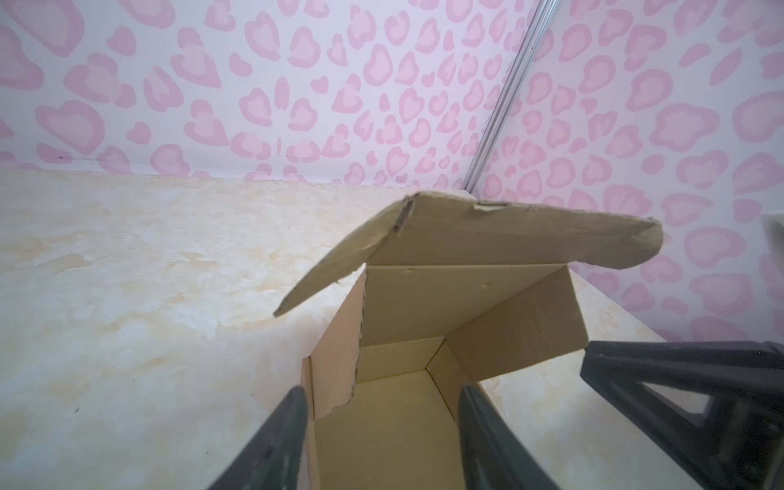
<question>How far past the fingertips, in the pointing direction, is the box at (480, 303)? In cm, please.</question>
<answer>10.5 cm</answer>
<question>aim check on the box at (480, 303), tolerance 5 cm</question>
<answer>No</answer>
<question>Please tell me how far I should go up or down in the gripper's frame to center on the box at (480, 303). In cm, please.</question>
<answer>Down by 4.3 cm</answer>
